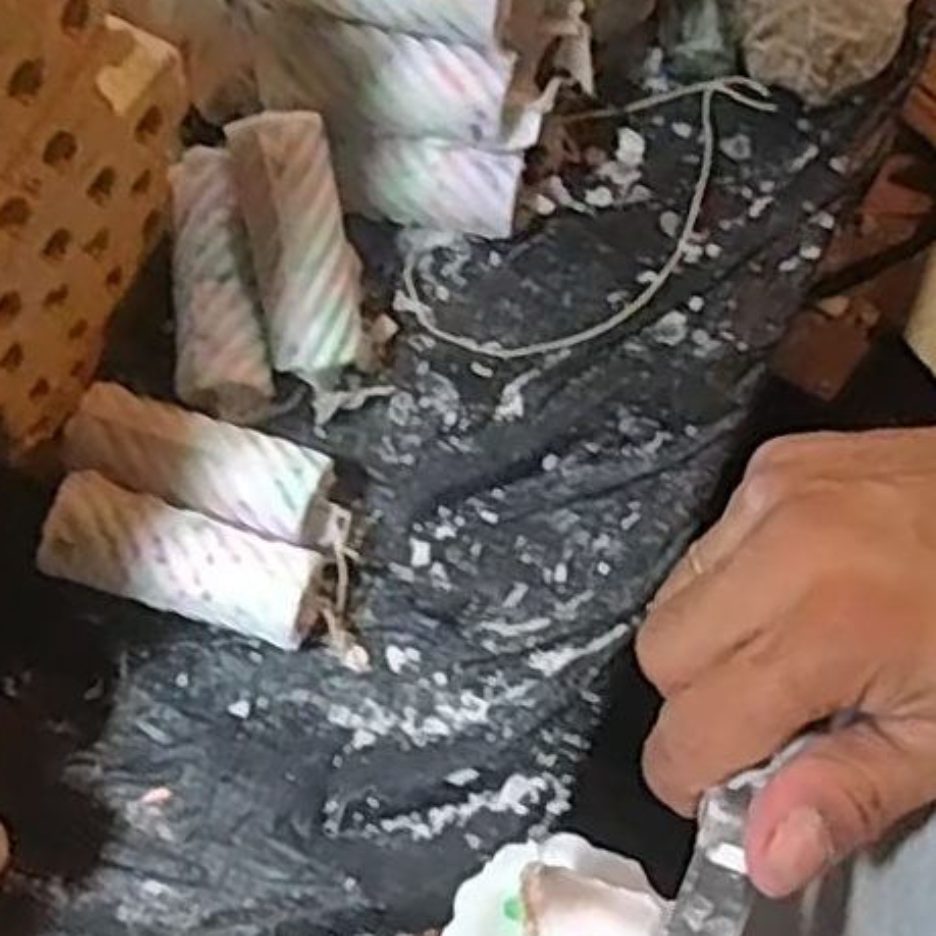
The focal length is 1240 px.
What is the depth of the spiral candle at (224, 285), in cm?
69.0
